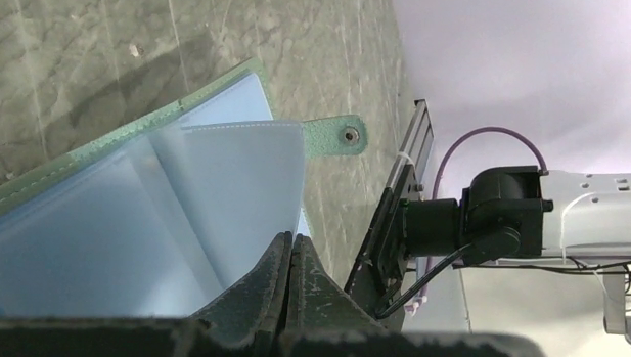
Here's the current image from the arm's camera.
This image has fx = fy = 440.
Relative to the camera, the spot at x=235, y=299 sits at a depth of 9 centimetres.
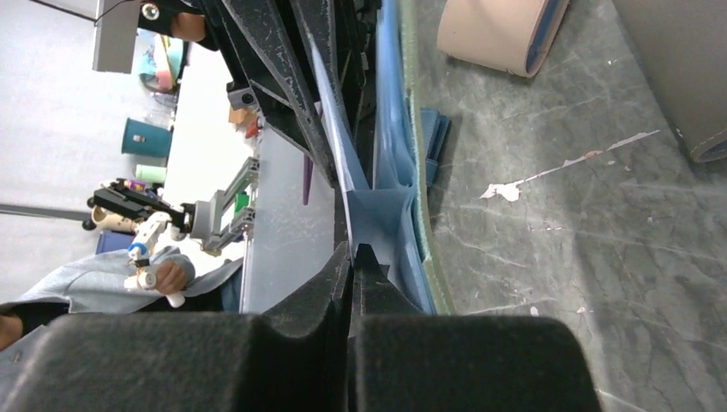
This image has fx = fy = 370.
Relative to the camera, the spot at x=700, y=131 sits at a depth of 16 centimetres.
